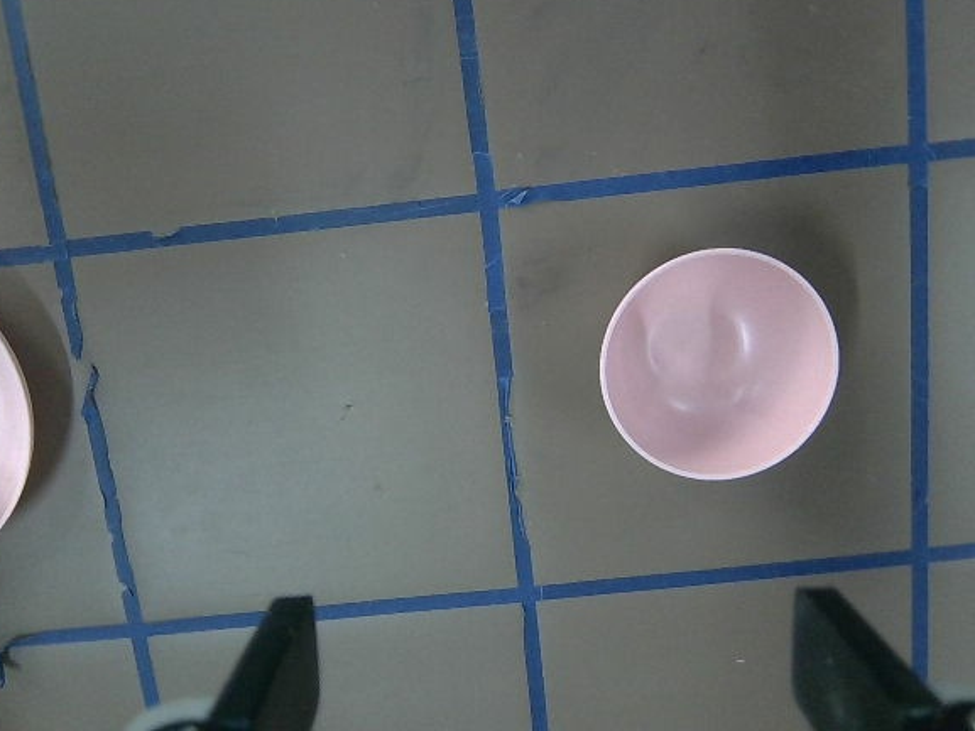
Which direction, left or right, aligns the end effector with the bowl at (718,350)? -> My answer: right.
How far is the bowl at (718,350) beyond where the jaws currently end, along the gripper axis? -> 0.281 metres along the approach axis.
